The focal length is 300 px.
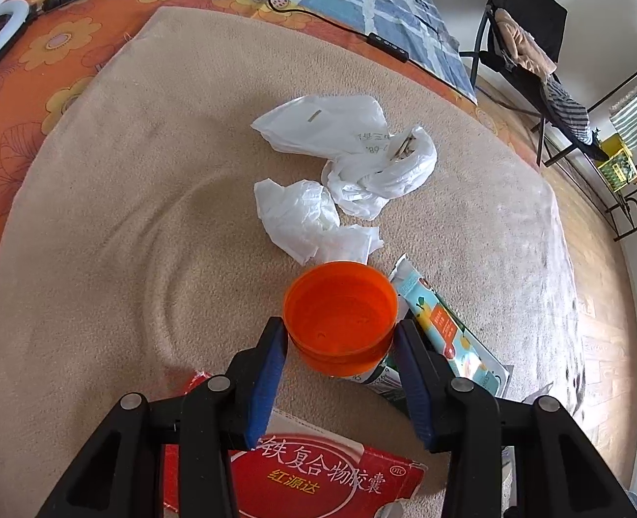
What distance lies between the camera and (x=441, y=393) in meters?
0.074

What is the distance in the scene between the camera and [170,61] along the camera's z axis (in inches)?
7.71

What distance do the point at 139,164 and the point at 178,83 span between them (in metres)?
0.084

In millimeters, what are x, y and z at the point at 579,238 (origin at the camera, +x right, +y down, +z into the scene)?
(1439, -104, 1210)

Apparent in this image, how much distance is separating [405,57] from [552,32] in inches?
55.09

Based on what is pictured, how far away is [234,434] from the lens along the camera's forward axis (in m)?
0.065

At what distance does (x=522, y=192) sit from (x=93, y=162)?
18.97 inches

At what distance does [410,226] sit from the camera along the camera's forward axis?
0.232m

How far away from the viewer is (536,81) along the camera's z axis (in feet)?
1.885

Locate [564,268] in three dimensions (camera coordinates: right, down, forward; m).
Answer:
(0.382, 0.018, 0.358)

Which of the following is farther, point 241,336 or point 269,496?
point 241,336

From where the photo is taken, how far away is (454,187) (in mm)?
276

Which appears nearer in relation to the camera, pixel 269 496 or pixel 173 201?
pixel 269 496

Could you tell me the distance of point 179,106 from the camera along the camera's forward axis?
18.6cm

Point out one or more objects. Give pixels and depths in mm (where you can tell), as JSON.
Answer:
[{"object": "black cable", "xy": [289, 9]}, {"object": "orange plastic cap", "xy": [340, 314], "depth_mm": 127}, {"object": "white plastic bag", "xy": [362, 146], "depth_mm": 188}, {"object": "beige blanket", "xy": [92, 235], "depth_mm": 139}]

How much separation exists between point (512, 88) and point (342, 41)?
67.42 inches

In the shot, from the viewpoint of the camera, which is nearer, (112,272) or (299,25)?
(112,272)

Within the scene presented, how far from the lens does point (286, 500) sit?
115 mm
